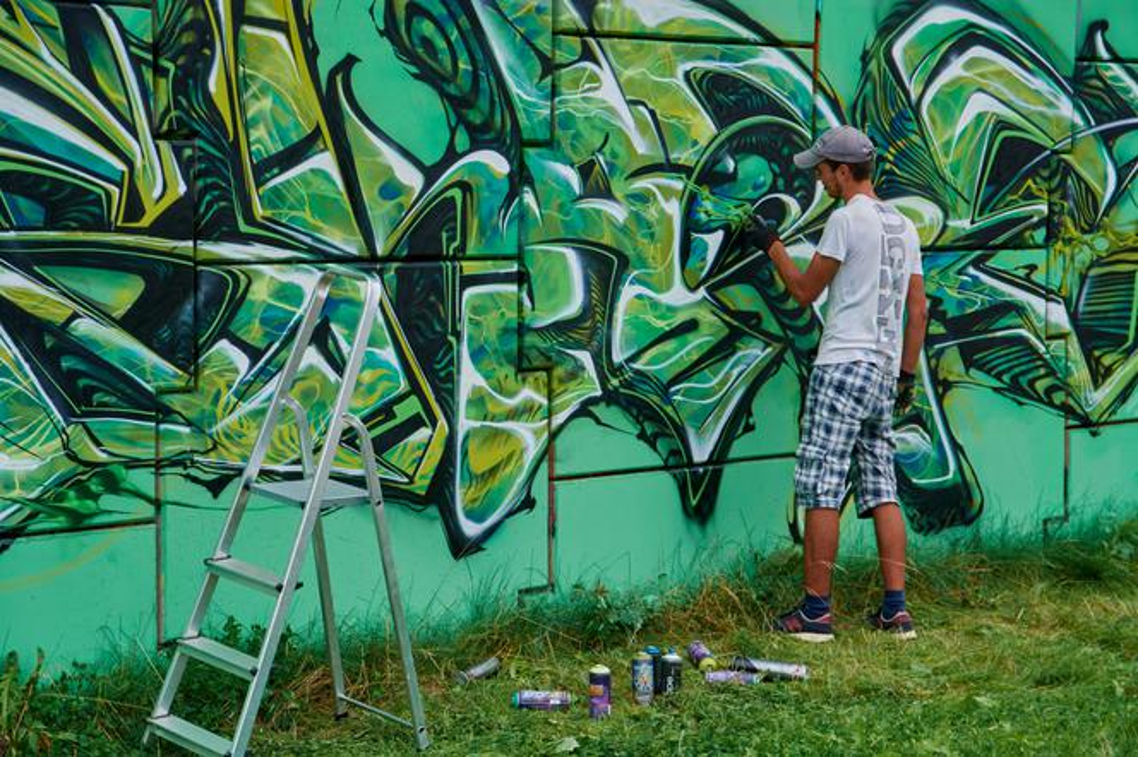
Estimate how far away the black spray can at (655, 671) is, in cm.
575.0
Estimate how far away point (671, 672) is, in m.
5.723
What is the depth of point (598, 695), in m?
5.570
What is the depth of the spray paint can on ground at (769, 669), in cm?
596.9
